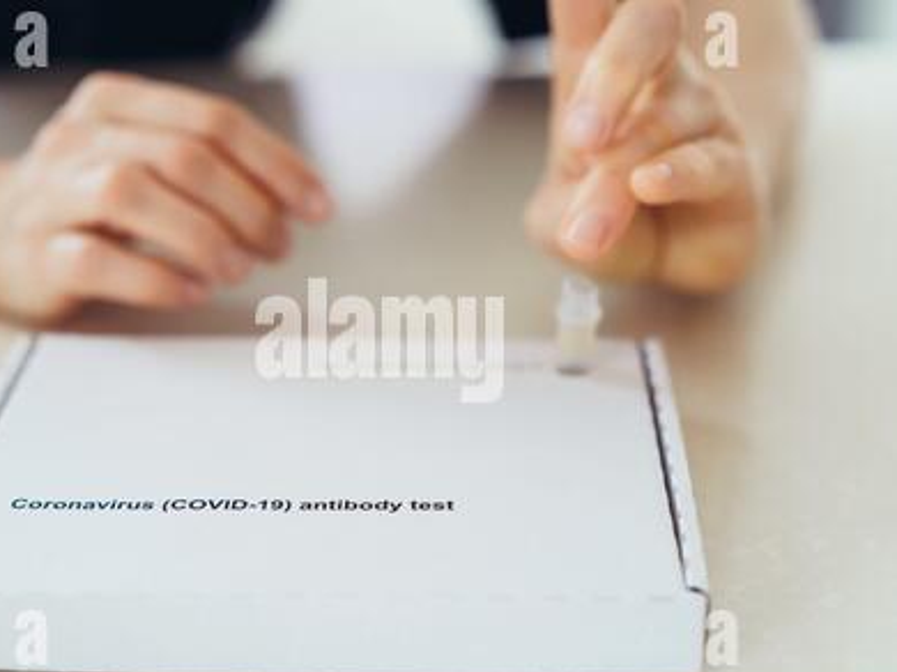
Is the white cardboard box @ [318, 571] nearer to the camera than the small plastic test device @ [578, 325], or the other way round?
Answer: the white cardboard box
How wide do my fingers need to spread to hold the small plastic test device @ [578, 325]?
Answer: 13 millimetres
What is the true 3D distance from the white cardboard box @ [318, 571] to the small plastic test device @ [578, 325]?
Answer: 156 millimetres
